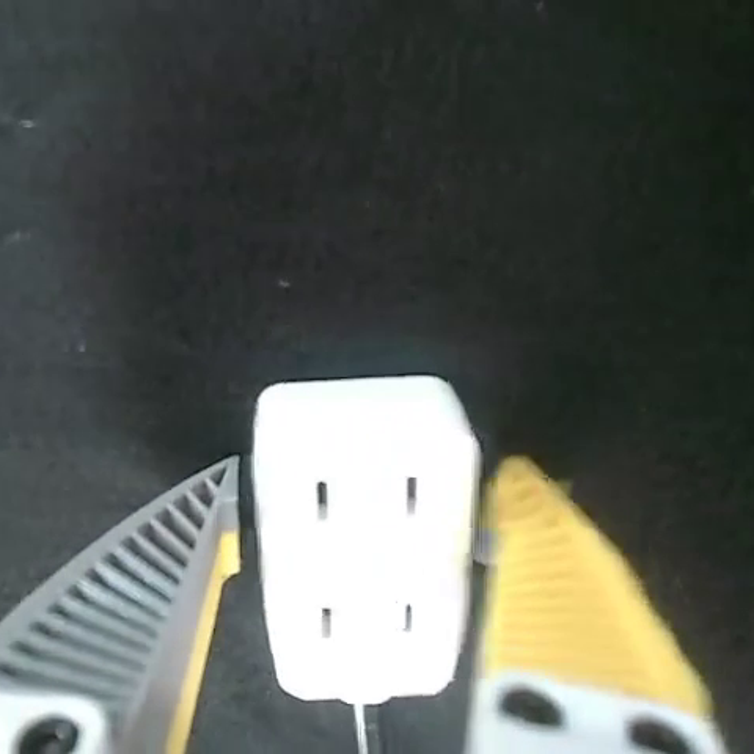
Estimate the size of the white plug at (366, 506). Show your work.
Physical span ≈ 4.9 cm
Edge pixels: (366, 379), (366, 702)
Span in the image = 702 − 379 = 323 px
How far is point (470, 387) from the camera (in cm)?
10.6
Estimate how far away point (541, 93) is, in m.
0.089
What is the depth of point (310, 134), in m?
0.091
